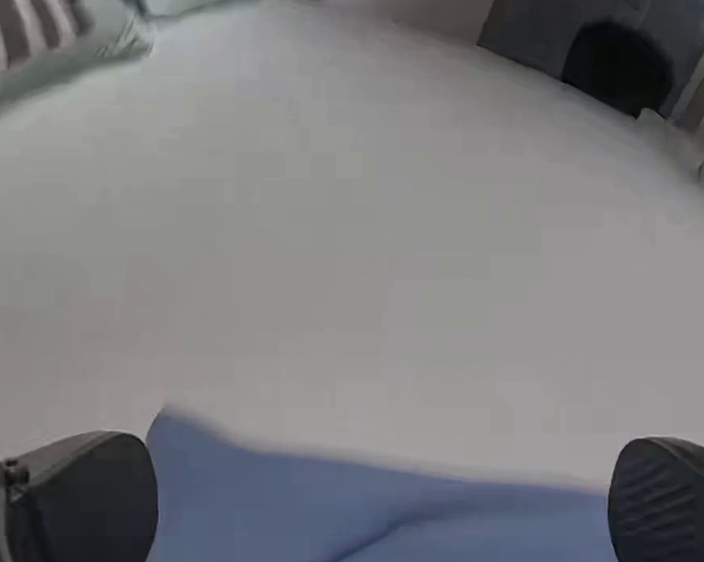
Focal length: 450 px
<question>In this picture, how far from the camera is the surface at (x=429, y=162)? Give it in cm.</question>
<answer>53.0</answer>
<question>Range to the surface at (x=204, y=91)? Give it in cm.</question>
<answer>51.2</answer>
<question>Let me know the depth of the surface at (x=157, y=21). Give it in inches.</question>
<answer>25.7</answer>
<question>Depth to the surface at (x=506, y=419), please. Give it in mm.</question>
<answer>293</answer>
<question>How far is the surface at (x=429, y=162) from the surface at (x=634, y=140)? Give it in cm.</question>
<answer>81.0</answer>
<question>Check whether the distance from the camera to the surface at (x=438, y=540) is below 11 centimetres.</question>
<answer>No</answer>
